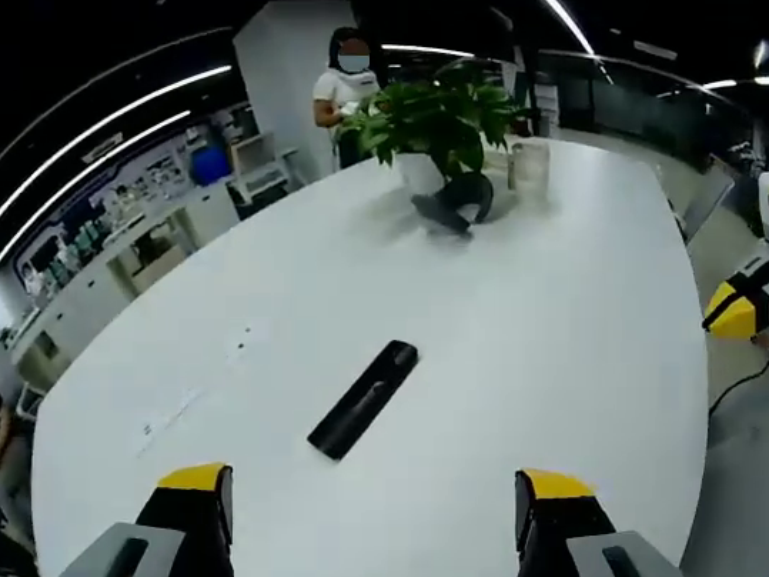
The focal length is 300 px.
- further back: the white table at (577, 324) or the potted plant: The potted plant
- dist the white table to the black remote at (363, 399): 11 inches
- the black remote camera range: 12 inches
